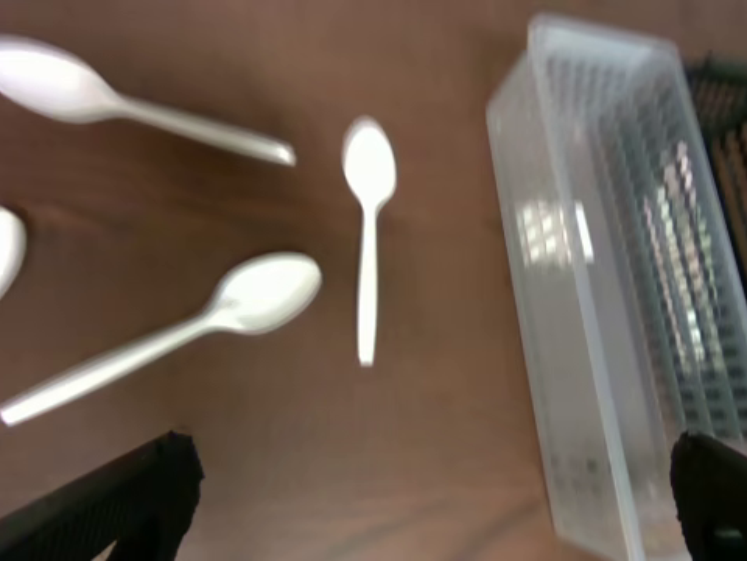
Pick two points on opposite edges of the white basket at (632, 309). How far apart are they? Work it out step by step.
Real size ~ 14.3 cm
Edges: (517, 305), (734, 261)
Size in the image = sqrt((734 - 517)**2 + (305 - 261)**2) = 221 px
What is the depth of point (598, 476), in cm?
27.9
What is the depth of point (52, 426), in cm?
24.6
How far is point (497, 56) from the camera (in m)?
0.421
